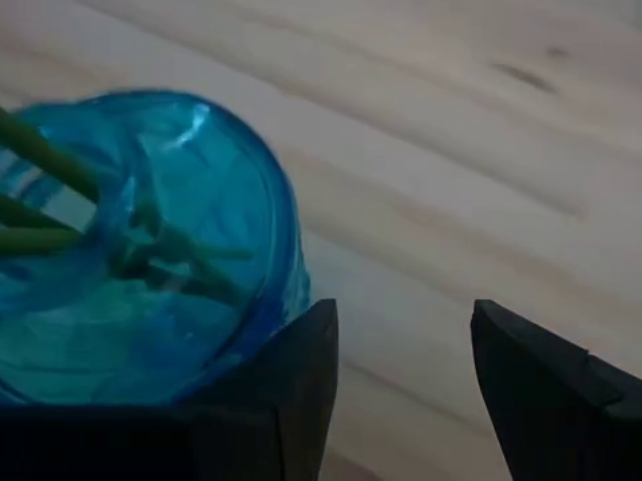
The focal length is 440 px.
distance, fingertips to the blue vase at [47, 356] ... 76 millimetres.
